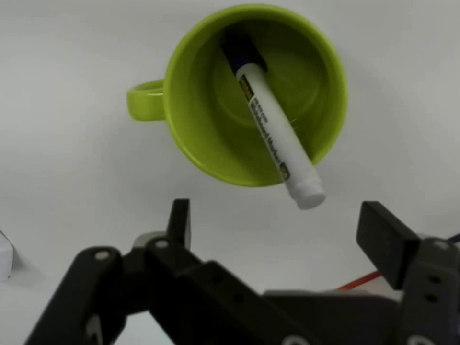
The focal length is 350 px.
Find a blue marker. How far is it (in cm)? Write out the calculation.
Location: (272, 124)
Edge pixels: (257, 127), (284, 113)
Size in the image = √((284 - 257)² + (127 - 113)²) = 30 px
Physical size ≈ 1.5 cm
Depth = focal length × physical size / size in the image = 350 × 1.5 / 30 = 17.5 cm
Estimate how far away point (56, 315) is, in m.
0.086
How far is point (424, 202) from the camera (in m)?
0.259
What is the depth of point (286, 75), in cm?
23.9
